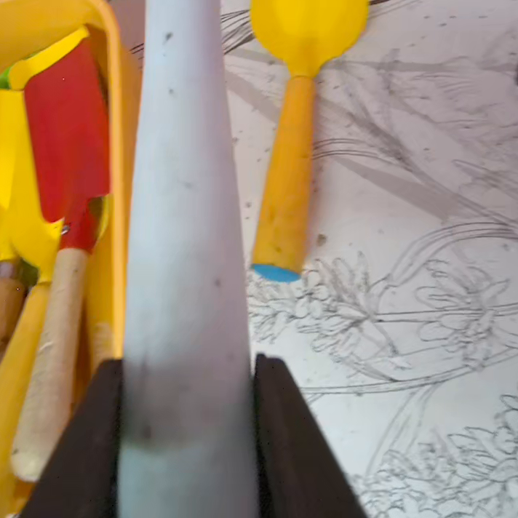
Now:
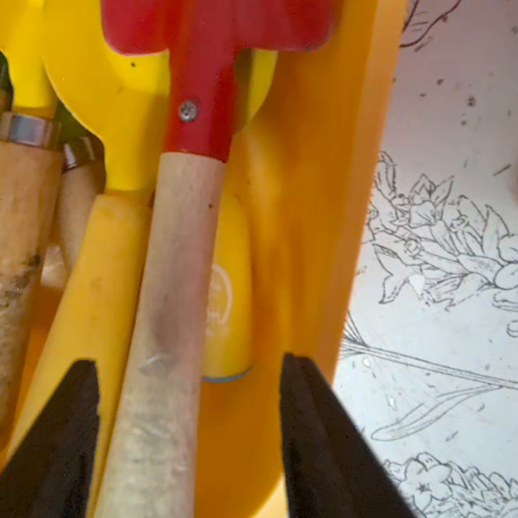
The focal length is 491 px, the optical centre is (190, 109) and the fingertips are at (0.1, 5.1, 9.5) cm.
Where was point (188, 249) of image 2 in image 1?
[63, 291]
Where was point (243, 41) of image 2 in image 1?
[86, 192]
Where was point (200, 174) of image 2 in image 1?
[70, 256]
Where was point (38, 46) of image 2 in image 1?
[8, 229]
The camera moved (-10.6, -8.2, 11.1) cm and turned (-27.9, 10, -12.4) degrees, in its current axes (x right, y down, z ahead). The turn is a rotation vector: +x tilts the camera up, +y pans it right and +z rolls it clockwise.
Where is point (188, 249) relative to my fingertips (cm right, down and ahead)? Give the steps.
Same point in image 1: (63, 291)
Lens distortion: small
Corrected for the turn = (63, 291) rotated by (27.9, -10, 12.4) degrees = (-38, 7)
Parallax in y = 7 − 249 = -242 px
Pixels from centre = 7 − 109 = -102 px
Depth = (focal length × move down − pixels from centre × move ahead) / parallax = (491 × (-8.2) − (-102) × 11.1) / (-242) = (-4026.2 − (-1132.2)) / (-242) = -2894 / (-242) = 12.0 cm
Right of the camera ≈ -0.1 cm
Down from the camera ≈ 3.2 cm
Offset = (right, down, depth) − fingertips = (-0.1, 3.2, 12.0) − (0.1, 5.1, 9.5) = (-0.2, -1.9, 2.5) cm
Between the fingers? no
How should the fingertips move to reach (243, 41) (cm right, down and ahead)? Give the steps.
Same point in image 1: (86, 192)
Lens distortion: small
Corrected for the turn = (86, 192) rotated by (27.9, -10, 12.4) degrees = (-7, -93)
Parallax in x = -7 − 243 = -250 px
Pixels from centre = -7 − 190 = -197 px
Depth = (focal length × move right − pixels from centre × move ahead) / parallax = (491 × (-10.6) − (-197) × 11.1) / (-250) = (-5204.6 − (-2186.7)) / (-250) = -3017.9 / (-250) = 12.1 cm
Right of the camera ≈ 1.3 cm
Down from the camera ≈ -1.5 cm
Offset = (right, down, depth) − fingertips = (1.3, -1.5, 12.1) − (0.1, 5.1, 9.5) = (1.2, -6.6, 2.6) cm
Between the fingers? no
